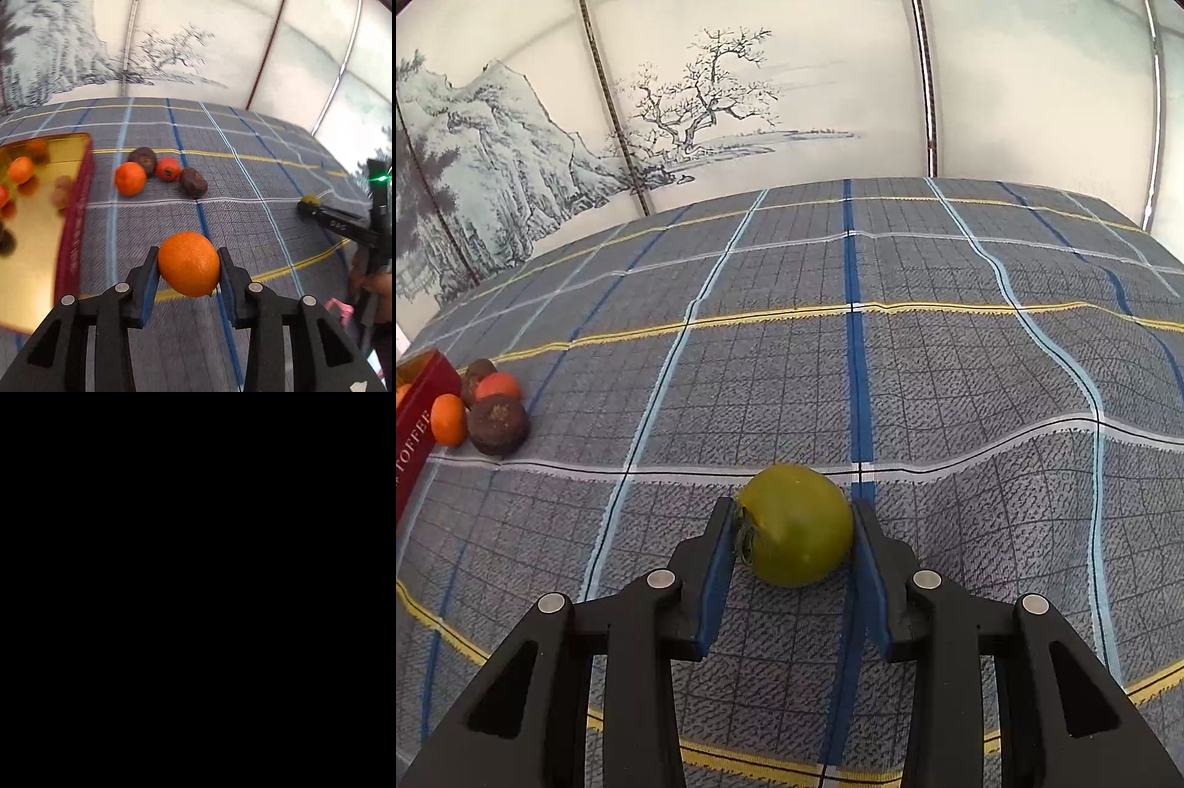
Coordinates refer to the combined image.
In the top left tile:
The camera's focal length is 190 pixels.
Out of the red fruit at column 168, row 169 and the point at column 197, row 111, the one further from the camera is the point at column 197, row 111.
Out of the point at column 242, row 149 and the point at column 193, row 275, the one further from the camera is the point at column 242, row 149.
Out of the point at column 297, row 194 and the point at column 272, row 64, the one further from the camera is the point at column 272, row 64.
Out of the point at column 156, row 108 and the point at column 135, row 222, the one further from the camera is the point at column 156, row 108.
